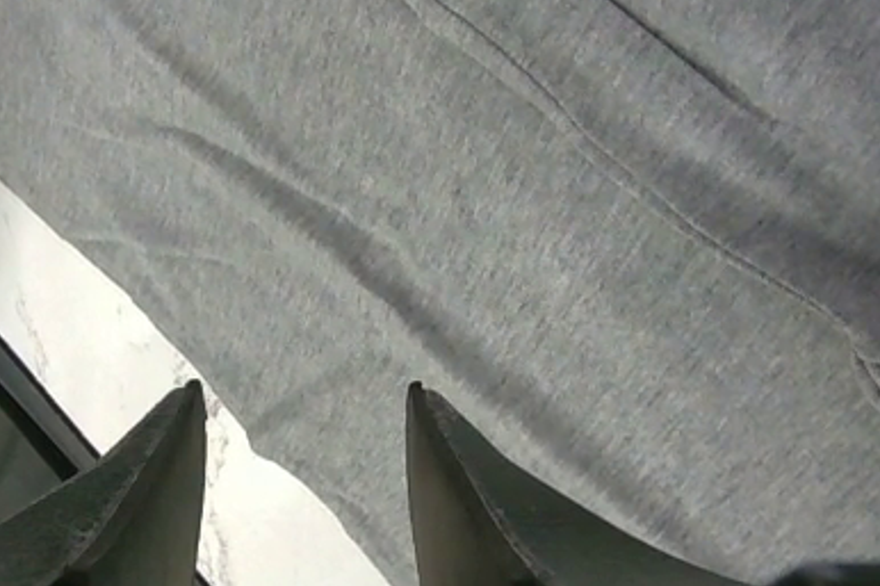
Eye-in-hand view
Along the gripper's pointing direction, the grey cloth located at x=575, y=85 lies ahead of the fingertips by 77 mm.
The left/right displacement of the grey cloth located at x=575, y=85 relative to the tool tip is 59 mm right.
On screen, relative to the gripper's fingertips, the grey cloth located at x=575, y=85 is higher.
